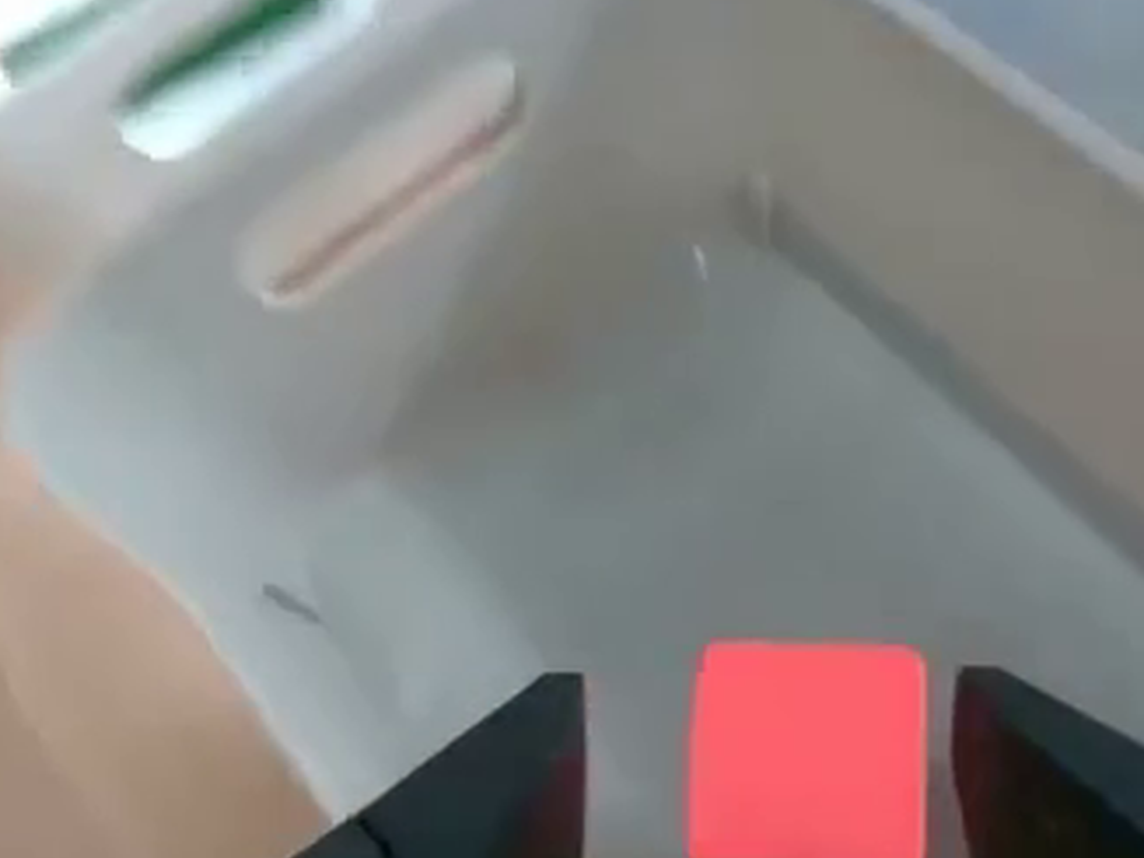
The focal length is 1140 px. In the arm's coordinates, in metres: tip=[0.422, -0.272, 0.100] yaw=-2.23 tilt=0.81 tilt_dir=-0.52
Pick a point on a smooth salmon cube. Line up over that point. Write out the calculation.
Smooth salmon cube: at (809, 768)
Spot straight below the gripper: (796, 797)
Error right in the image ≈ 0.001 m
Error up in the image ≈ 0.003 m
Image right, in the arm's axes = (cos(yaw), sin(yaw)) = (cos(-2.23), sin(-2.23)) = (-0.612, -0.790)
Image up, in the arm's axes = (-sin(yaw), cos(yaw)) = (0.790, -0.612)
Move = error right × image right + error up × image up = 0.001 × (-0.612, -0.790) + 0.003 × (0.790, -0.612) = (0.002, -0.003) m
New position = tip + move = (0.422, -0.272) + (0.002, -0.003) = (0.424, -0.275) m
Length of the move = √(0.002² + (-0.003)²) = 0.004 m
Already lined up (within 0.02 m)? 0.004 < 0.02, so yes
